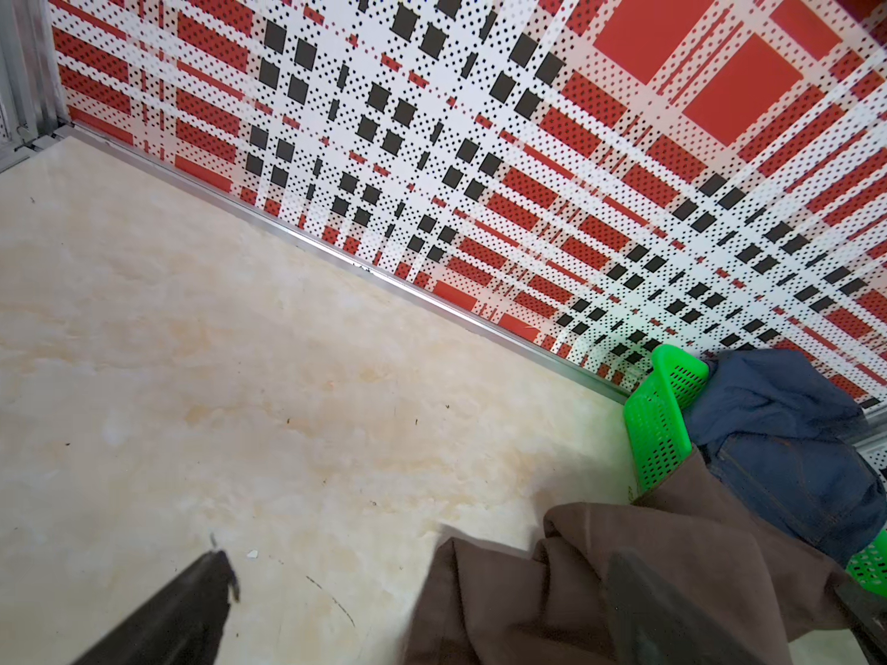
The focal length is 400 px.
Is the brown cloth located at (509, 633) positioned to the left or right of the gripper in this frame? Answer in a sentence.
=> To center on the brown cloth, the arm must translate right.
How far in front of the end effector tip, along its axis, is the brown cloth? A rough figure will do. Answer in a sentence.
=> The axial distance from the jaws to the brown cloth is 13 cm.
